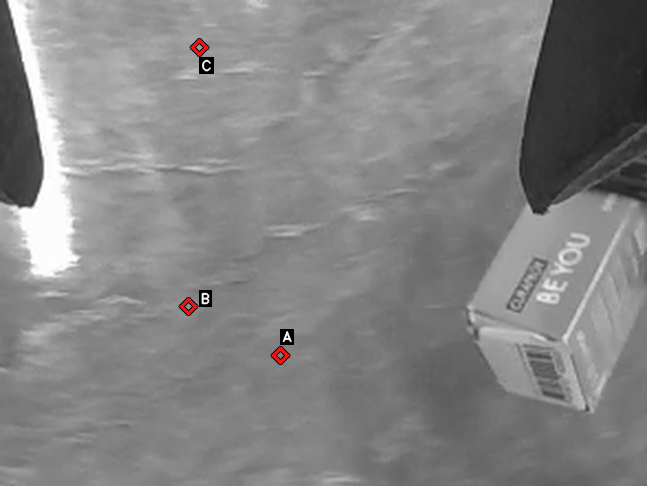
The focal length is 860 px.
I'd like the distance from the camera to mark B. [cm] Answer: 25.8
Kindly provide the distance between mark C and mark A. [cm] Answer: 10.0
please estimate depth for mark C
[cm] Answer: 26.9
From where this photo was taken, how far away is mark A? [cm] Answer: 27.8
